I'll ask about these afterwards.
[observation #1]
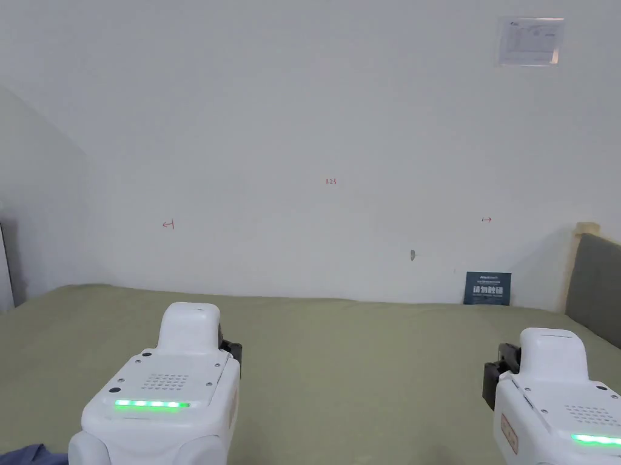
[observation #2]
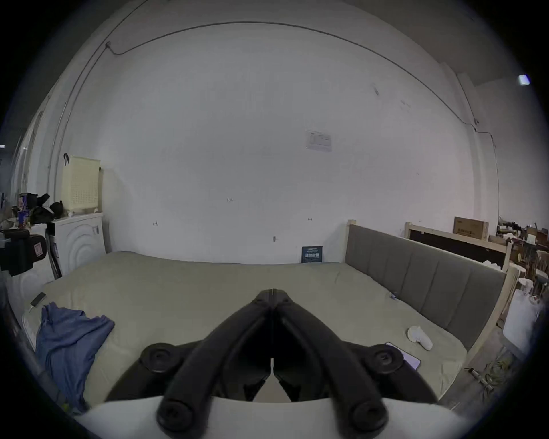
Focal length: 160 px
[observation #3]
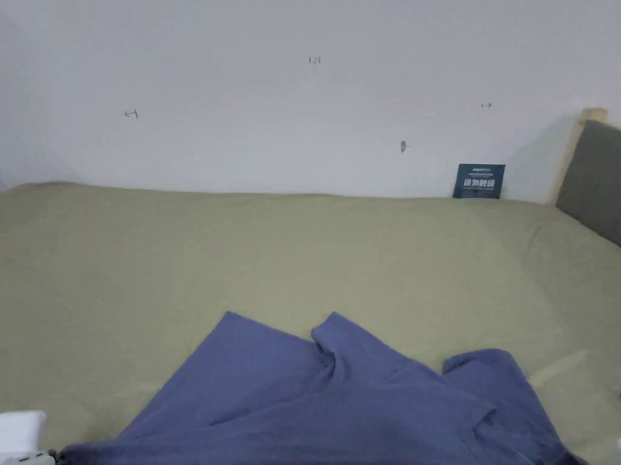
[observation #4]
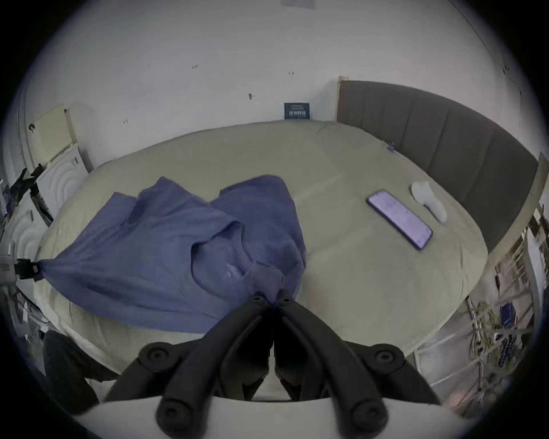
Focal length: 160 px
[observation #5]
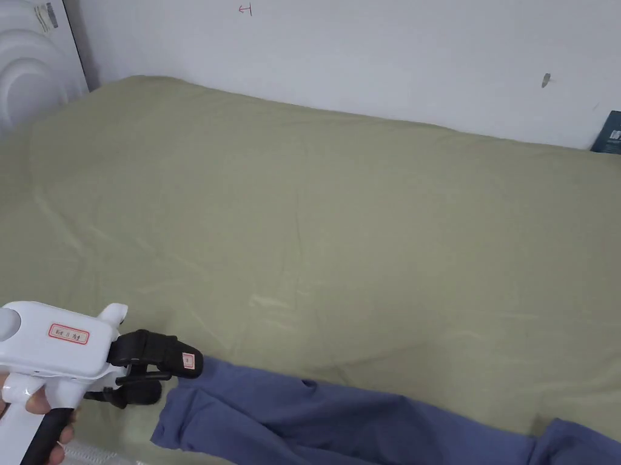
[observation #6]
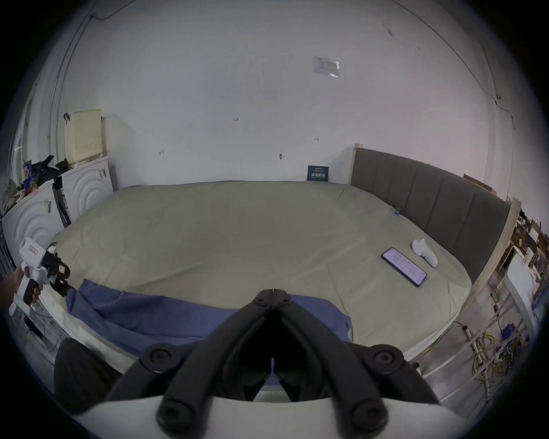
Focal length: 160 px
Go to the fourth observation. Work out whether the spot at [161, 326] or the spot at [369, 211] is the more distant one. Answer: The spot at [369, 211].
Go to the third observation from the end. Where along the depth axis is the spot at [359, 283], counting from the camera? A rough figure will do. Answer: 7 in.
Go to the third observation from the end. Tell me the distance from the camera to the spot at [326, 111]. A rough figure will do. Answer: 36 in.
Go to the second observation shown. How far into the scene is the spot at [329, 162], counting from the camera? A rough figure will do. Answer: 47 in.
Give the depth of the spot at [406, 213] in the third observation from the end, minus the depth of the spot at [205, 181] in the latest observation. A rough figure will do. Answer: -36 in.
